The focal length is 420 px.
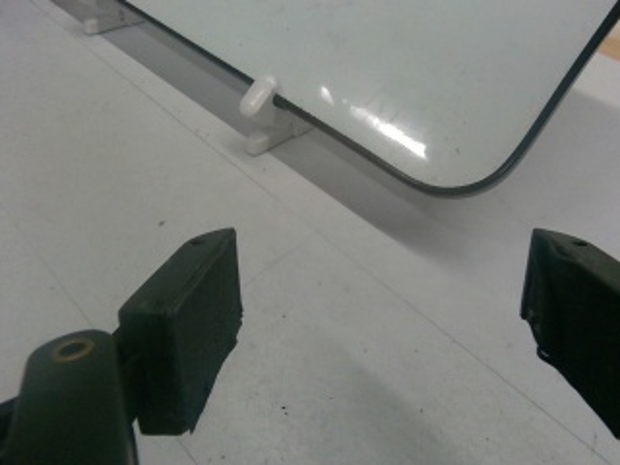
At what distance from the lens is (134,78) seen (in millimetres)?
267

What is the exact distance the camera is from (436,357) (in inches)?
6.08

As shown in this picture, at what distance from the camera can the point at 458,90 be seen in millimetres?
168

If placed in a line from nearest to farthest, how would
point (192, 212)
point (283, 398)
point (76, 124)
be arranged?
point (283, 398) → point (192, 212) → point (76, 124)

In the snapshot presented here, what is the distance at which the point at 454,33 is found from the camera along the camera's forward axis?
17.1 cm

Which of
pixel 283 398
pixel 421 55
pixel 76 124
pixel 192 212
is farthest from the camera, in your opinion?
pixel 76 124

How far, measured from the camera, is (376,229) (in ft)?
0.636

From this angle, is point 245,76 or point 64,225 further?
point 245,76

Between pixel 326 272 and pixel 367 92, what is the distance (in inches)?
3.21

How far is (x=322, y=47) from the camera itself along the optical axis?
19.8 cm

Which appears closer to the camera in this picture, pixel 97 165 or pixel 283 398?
pixel 283 398

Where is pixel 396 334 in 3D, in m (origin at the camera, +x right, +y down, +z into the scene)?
(0.034, 0.039, 0.160)

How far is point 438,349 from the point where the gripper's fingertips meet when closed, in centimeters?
6.7

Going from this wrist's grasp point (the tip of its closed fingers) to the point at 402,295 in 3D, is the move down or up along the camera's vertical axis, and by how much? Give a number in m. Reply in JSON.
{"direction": "down", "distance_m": 0.020}

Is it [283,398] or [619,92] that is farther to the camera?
[619,92]

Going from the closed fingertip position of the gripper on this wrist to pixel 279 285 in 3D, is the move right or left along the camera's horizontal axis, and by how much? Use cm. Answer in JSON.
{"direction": "left", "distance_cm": 3.0}

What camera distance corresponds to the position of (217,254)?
8.7cm

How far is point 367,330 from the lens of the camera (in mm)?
161

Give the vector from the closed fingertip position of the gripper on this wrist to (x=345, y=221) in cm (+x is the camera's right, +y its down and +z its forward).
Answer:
(-0.1, -1.1, 8.5)

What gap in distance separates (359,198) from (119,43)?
0.678 ft

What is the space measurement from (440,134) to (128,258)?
139mm

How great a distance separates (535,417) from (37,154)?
251mm

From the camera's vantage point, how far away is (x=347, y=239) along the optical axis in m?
0.190

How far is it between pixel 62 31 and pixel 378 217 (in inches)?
10.17

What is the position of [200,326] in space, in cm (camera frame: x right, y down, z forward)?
(-2.0, 1.7, 7.9)

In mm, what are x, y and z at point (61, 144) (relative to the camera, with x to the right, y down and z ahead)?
(-127, -45, 225)

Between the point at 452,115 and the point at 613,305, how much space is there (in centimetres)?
11.7
